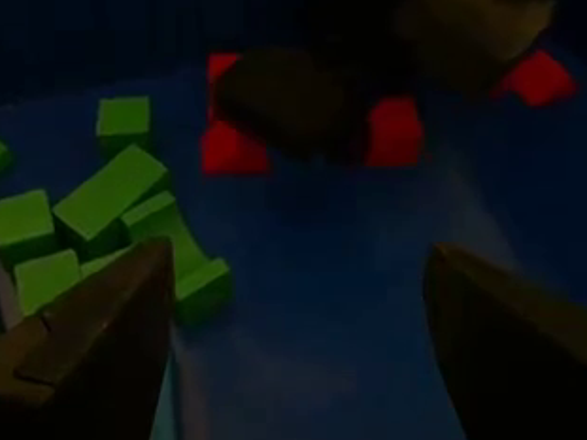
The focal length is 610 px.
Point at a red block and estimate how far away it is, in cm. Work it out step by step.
Location: (397, 131)
Edge pixels: (395, 99), (395, 167)
Size in the image = 167 - 99 = 68 px
Real size ≈ 4.2 cm
Distance = focal length × real size / size in the image = 610 × 4.2 / 68 = 37.7 cm
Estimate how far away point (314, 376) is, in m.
0.289
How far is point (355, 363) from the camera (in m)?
0.293
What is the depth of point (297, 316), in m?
0.310
